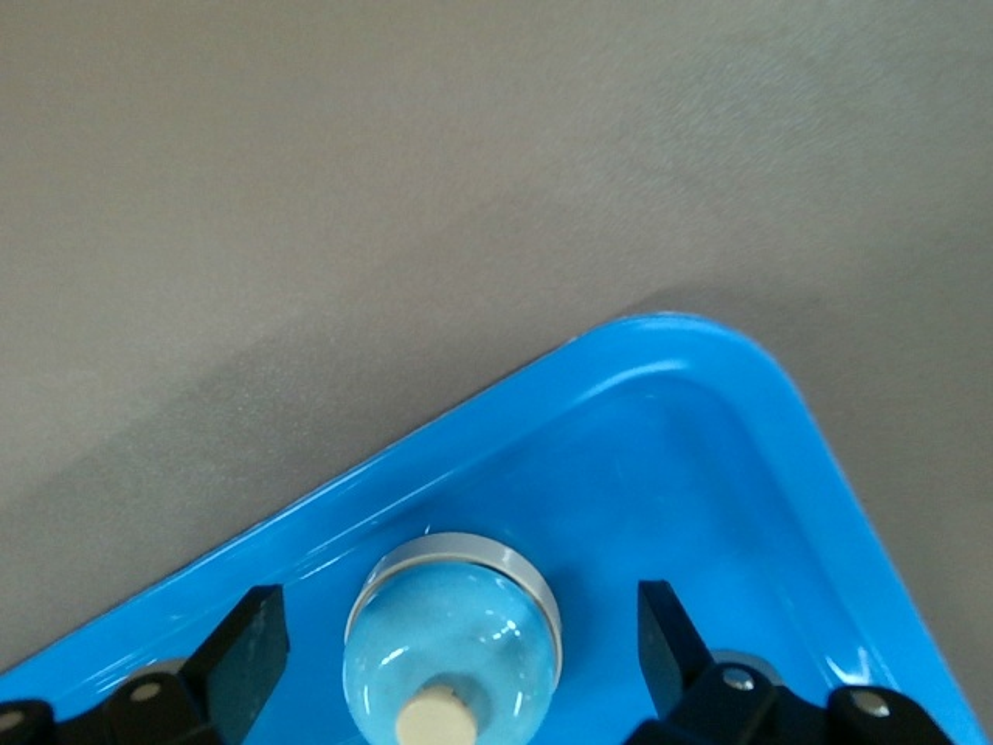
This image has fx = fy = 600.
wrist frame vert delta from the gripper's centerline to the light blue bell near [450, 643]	down 0.006 metres
